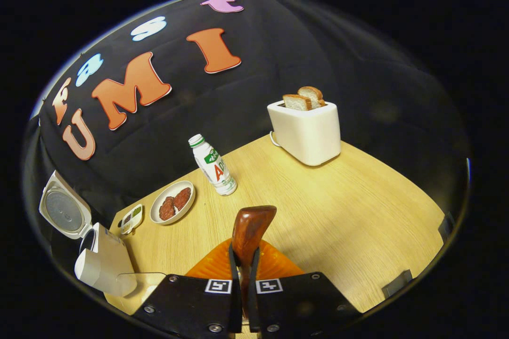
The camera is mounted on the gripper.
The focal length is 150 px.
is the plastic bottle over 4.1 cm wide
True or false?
True

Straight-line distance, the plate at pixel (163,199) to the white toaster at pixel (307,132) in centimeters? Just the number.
55.3

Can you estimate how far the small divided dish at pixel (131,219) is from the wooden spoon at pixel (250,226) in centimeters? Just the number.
66.8

